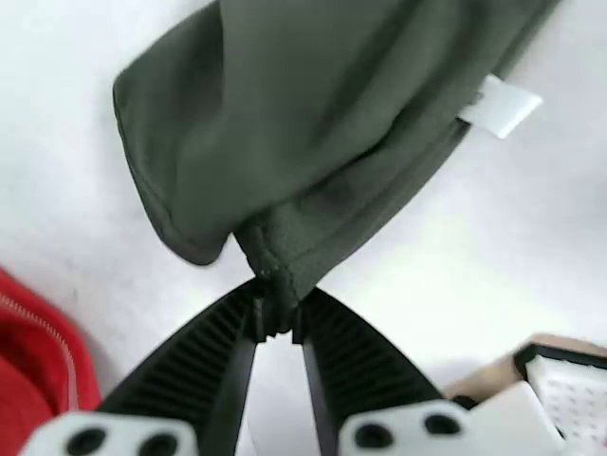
**Question:** How far is pixel (335,315) from me, looking through this camera?
**Answer:** 116 millimetres.

**Question:** I want to know how far pixel (422,124) is from the camera.
**Answer:** 181 millimetres.

**Question:** For pixel (452,353) and pixel (322,317), whose distance to the camera is larger?
**Answer:** Pixel (452,353).

